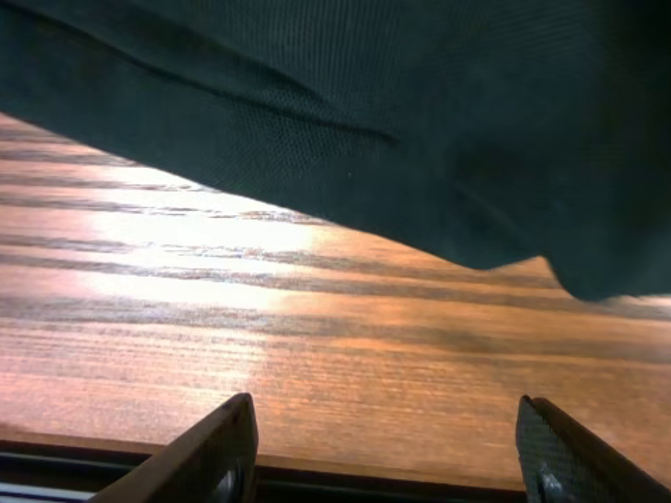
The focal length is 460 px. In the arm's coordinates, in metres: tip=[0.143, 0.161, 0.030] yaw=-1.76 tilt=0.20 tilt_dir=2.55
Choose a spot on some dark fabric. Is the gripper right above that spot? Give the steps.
Dark fabric: pixel (601, 134)
Where the gripper would land: (409, 283)
Gap right in the picture ≈ 0.043 m
Gap up in the picture ≈ 0.046 m
Picture right, in the arm's axes = (cos(yaw), sin(yaw)) = (cos(-1.76), sin(-1.76)) = (-0.188, -0.982)
Picture up, in the arm's axes = (-sin(yaw), cos(yaw)) = (0.982, -0.188)
Move = gap right · picture right + gap up · picture up = 0.043 · (-0.188, -0.982) + 0.046 · (0.982, -0.188) = (0.037, -0.051) m
Target = tip + move = (0.143, 0.161) + (0.037, -0.051) = (0.180, 0.110) m
Length of the move = √(0.037² + (-0.051)²) = 0.063 m
Lined up (within 0.02 m)? 0.063 ≥ 0.02, so no
